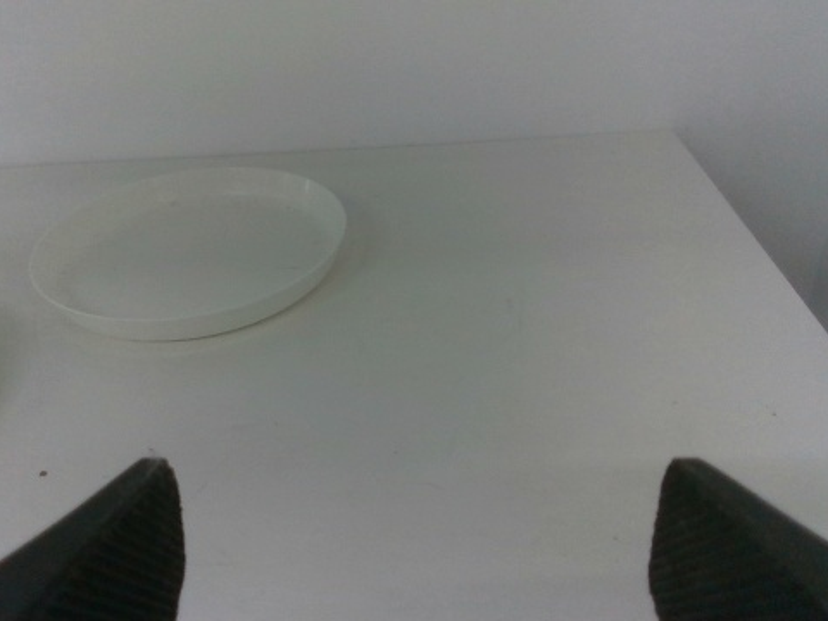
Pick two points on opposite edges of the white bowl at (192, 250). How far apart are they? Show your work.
Physical span ≈ 18.4 cm
Edge pixels: (31, 281), (348, 229)
Apparent span = sqrt((348 - 31)^2 + (281 - 229)^2) = 321 px
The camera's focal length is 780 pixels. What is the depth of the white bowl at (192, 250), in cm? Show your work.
Depth = focal length * physical span / apparent span = 780 * 18.4 / 321 = 44.7 cm
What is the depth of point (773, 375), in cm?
36.3
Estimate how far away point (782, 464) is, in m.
0.317
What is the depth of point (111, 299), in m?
0.446
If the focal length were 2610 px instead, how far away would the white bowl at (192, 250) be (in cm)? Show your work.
Depth = focal length * physical span / apparent span = 2610 * 18.4 / 321 = 149.6 cm
